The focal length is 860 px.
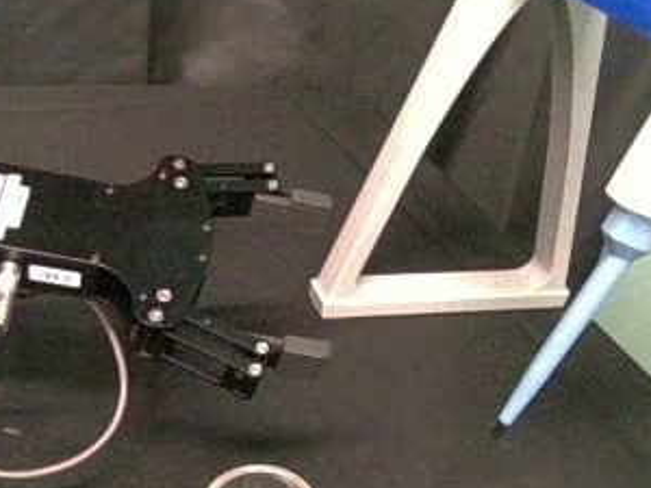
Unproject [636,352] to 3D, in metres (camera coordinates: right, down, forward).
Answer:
(0.321, 0.115, 0.954)

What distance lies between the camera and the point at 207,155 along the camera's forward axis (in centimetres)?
67.4

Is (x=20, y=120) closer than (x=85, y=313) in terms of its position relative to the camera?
No

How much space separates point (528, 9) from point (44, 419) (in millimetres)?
634

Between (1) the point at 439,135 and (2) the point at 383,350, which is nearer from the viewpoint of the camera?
(2) the point at 383,350

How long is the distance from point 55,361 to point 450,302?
0.242 metres

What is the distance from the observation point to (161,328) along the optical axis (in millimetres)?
315

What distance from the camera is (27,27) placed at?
70.3cm

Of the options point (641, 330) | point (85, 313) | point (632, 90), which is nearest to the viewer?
point (85, 313)

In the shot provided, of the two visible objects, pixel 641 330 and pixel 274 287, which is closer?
pixel 274 287

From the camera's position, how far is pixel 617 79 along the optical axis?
853 mm

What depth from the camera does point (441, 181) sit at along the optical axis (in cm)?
69.4

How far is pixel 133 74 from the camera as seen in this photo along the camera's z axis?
76.4cm

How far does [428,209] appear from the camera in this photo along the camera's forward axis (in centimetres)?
65.0

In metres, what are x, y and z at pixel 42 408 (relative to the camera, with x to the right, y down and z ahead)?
(-0.137, 0.080, 0.398)

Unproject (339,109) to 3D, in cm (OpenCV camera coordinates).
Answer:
(1.0, -12.2, 79.6)

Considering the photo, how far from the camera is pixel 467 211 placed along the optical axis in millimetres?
660

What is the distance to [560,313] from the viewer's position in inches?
22.31

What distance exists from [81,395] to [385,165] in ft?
0.671

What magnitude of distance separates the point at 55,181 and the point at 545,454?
0.917 feet

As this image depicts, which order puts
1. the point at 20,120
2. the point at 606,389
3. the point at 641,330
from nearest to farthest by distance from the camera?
the point at 606,389 < the point at 20,120 < the point at 641,330

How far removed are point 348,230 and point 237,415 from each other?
0.133 metres

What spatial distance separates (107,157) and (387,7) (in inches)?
12.71
